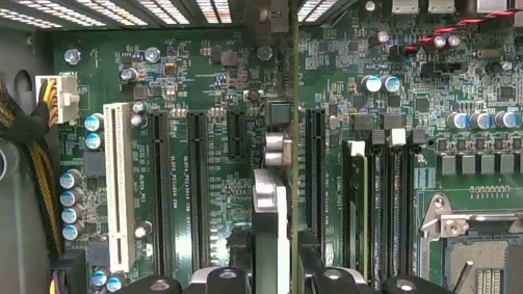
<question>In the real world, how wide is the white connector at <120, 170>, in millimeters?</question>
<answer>Approx. 13mm</answer>
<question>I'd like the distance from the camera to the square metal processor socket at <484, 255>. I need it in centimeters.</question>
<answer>Approx. 22cm</answer>
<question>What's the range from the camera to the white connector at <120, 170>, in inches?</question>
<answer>Approx. 8in</answer>
